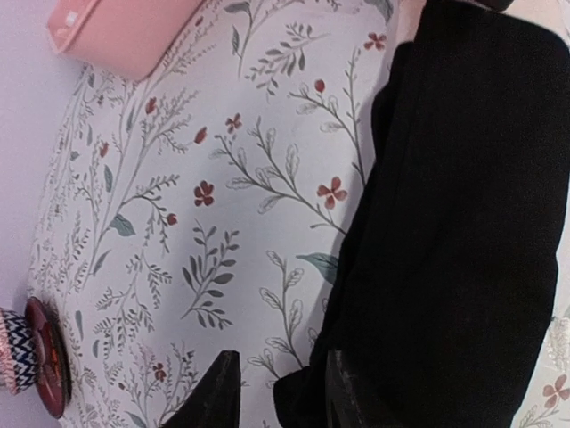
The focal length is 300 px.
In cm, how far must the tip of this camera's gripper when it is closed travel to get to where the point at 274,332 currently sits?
5.0

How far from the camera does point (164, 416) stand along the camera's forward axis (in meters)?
0.17

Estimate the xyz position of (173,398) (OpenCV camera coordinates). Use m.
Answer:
(-0.074, 0.128, 0.171)

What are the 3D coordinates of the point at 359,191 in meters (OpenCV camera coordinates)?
(0.034, -0.008, 0.132)

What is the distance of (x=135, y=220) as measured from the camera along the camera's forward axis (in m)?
0.21

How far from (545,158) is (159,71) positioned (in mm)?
262

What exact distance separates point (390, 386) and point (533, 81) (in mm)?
129

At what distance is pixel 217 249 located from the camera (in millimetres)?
166

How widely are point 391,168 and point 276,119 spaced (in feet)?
0.24

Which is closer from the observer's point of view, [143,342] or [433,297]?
[433,297]

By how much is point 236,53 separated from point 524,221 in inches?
7.30

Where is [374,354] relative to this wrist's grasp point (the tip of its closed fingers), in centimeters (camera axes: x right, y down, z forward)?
(3.6, 0.5, 1.3)

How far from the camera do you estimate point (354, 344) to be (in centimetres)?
11.2

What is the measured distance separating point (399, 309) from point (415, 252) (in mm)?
22

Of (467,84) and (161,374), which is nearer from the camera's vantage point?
(467,84)

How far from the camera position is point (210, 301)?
16.4cm

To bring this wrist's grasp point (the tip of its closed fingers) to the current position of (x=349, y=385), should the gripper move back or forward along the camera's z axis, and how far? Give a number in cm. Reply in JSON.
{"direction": "back", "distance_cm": 2.4}

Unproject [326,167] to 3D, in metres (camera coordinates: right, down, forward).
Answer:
(0.021, -0.020, 0.141)

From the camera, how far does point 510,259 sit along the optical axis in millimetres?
83

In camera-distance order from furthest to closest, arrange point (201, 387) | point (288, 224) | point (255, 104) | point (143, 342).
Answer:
1. point (143, 342)
2. point (255, 104)
3. point (288, 224)
4. point (201, 387)

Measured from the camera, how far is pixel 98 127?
0.27 meters

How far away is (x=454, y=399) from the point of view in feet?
0.28

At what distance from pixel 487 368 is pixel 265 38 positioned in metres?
0.21

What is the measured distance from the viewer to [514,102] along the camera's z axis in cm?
8.5

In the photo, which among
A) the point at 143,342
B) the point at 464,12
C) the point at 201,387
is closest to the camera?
the point at 201,387

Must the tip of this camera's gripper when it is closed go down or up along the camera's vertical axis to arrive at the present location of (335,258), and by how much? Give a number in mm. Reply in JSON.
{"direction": "up", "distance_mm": 30}
